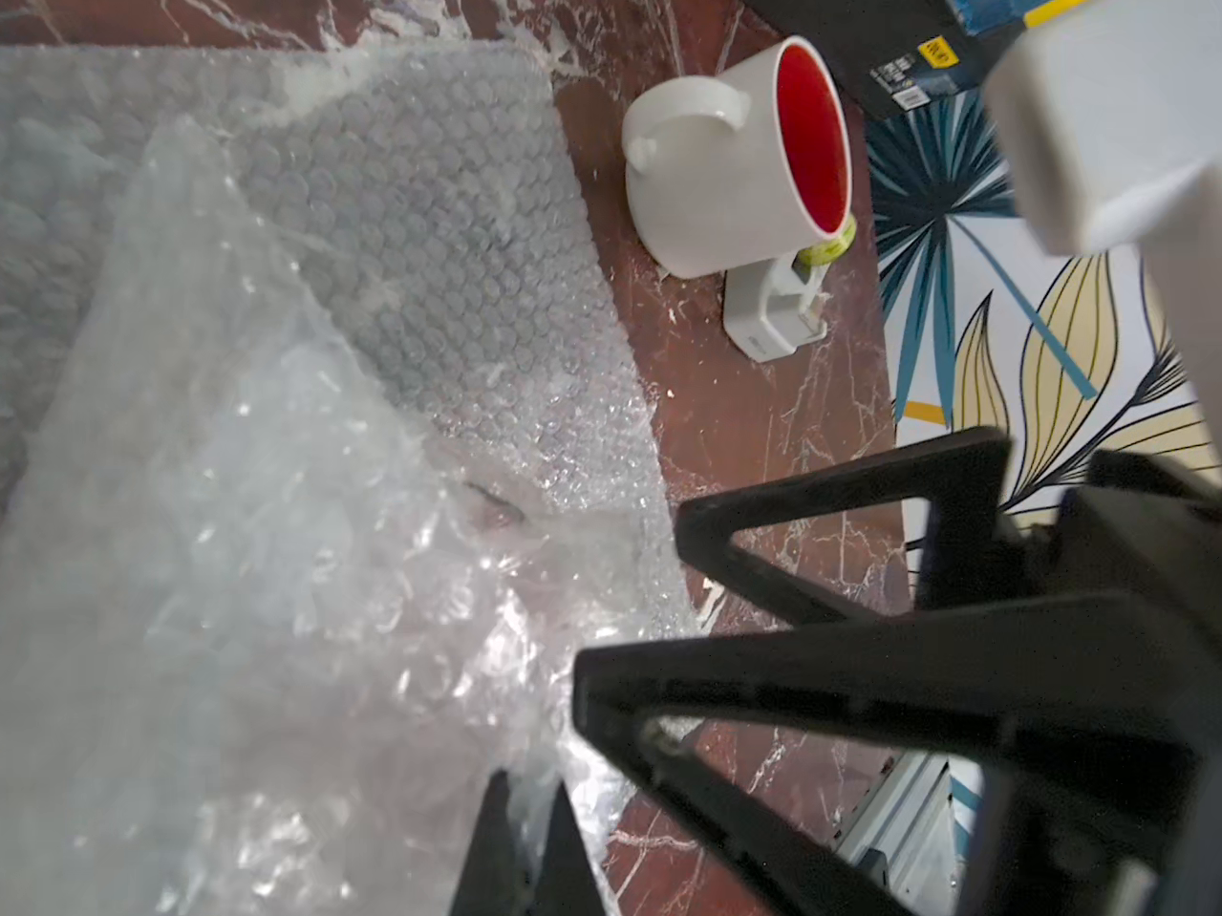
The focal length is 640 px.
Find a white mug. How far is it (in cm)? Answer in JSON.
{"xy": [739, 144], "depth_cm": 27.3}
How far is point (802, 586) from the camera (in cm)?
17.1
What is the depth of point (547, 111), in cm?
28.8
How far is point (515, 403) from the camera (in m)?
0.26
